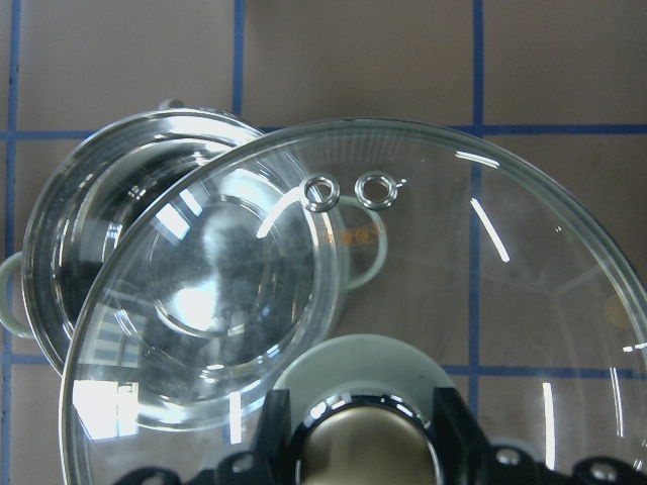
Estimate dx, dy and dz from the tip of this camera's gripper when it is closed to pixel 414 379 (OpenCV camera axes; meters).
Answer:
(0.018, -0.013, -0.003)

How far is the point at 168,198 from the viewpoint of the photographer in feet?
0.726

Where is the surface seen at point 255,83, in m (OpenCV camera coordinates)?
(-0.076, -0.159, 0.476)

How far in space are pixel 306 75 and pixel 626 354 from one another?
37.7 cm

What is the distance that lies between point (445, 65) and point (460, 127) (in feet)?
0.210

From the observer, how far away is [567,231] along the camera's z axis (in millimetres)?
209

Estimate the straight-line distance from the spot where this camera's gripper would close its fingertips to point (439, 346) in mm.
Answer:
317

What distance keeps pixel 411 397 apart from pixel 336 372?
26 mm

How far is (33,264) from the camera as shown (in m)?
0.356

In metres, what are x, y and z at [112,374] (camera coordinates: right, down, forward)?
(-0.103, 0.064, 0.222)

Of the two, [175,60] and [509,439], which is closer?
[509,439]

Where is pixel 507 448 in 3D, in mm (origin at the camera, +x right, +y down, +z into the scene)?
(43, 50, 112)

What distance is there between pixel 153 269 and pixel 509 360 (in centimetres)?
36.1

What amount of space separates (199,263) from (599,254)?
190 millimetres

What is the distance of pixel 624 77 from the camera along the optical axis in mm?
451

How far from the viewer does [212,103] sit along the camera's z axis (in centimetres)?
47.9

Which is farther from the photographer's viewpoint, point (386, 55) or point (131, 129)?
point (386, 55)

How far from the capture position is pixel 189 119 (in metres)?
0.350

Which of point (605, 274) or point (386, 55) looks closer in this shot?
point (605, 274)

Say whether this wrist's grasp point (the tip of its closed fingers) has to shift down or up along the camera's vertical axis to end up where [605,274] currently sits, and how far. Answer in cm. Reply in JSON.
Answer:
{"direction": "up", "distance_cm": 4.5}

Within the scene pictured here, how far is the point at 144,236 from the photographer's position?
22.2 cm

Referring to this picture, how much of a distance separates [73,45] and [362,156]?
1.390 feet

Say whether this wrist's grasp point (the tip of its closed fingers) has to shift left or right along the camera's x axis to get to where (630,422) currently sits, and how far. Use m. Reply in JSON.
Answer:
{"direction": "right", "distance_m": 0.132}

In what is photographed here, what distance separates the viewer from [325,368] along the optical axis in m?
0.161

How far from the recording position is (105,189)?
38.1 centimetres

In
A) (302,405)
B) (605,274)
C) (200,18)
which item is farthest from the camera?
(200,18)

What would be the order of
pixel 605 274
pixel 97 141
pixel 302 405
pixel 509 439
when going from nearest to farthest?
pixel 302 405 < pixel 605 274 < pixel 97 141 < pixel 509 439
